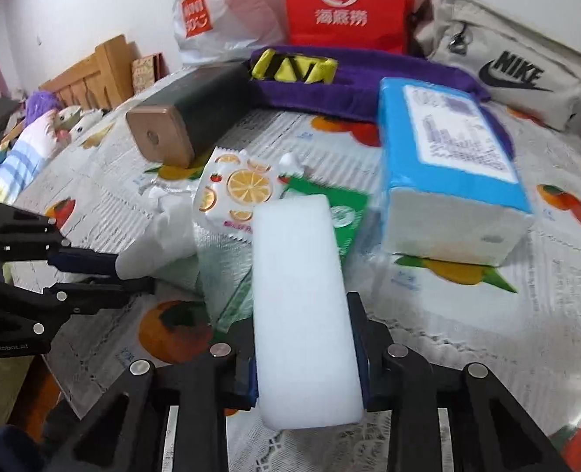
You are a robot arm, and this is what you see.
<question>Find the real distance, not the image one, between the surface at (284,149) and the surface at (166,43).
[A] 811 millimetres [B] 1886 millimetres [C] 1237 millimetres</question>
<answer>A</answer>
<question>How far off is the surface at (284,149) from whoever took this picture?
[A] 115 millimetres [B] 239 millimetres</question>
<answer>B</answer>
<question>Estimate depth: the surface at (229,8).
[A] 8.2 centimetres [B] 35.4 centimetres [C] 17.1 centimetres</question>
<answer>B</answer>
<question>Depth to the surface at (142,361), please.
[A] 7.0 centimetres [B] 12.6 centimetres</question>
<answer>A</answer>
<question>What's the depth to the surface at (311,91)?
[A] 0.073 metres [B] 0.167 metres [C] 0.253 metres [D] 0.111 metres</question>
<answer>C</answer>
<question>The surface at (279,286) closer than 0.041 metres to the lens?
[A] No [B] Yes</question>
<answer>A</answer>
